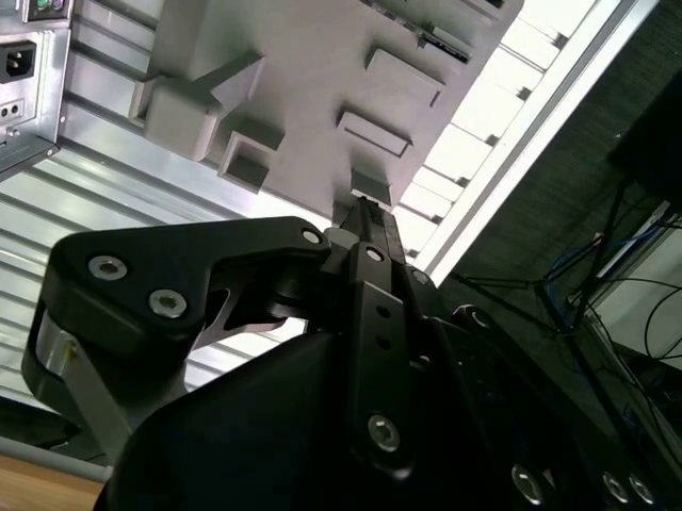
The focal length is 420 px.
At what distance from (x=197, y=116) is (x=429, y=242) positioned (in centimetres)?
25.0

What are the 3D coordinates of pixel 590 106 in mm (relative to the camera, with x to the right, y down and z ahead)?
(658, -383, 1093)

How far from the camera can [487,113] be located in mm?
320

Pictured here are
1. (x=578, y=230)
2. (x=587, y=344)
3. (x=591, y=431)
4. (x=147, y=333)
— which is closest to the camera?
(x=147, y=333)

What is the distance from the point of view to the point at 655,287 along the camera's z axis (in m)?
1.229

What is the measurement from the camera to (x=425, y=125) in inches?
12.56

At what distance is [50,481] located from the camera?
839 mm

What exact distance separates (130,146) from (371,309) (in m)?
0.326

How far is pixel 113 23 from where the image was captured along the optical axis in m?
0.298

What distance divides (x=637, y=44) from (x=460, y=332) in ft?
4.132

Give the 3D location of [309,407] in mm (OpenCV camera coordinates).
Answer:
(-5, 26, 71)

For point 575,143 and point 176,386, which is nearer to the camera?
point 176,386

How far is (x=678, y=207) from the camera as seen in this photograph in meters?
1.014

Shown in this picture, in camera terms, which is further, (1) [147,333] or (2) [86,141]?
(2) [86,141]

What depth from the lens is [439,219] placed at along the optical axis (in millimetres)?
371

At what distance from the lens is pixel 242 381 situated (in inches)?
2.74

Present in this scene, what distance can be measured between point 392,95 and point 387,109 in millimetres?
11

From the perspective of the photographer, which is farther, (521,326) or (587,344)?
(521,326)

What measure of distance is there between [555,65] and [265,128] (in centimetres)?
21.7

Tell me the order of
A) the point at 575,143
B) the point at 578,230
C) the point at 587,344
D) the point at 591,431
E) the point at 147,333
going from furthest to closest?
1. the point at 578,230
2. the point at 575,143
3. the point at 587,344
4. the point at 591,431
5. the point at 147,333

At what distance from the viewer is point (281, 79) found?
30.7 cm

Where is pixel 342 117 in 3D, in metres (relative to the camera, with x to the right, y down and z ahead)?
(0.002, -0.099, 0.308)

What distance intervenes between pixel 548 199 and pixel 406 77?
3.619 feet
